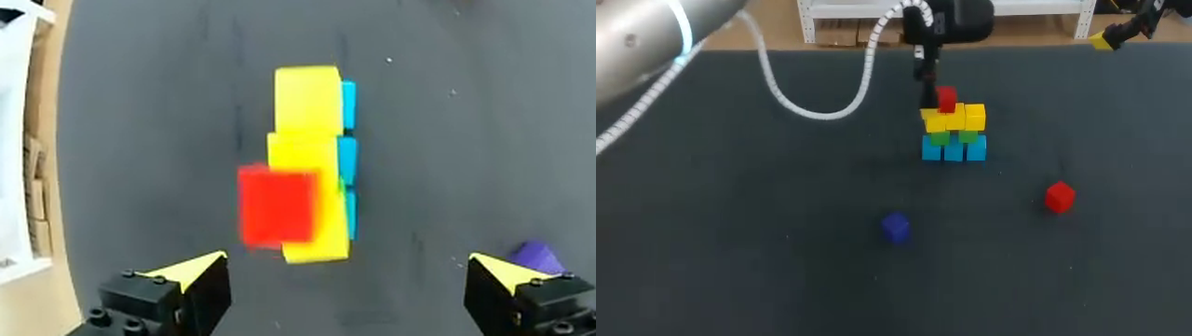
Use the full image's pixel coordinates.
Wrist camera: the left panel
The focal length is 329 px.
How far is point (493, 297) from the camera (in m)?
0.080
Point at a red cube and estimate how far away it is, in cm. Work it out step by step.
Position in the image: (279, 203)
Edges: (277, 170), (277, 246)
Span in the image = 246 - 170 = 76 px
True span ≈ 3.0 cm
Distance from the camera = focal length × true span / span in the image = 329 × 3.0 / 76 = 13.0 cm
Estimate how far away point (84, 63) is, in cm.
24.5
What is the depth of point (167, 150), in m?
0.241
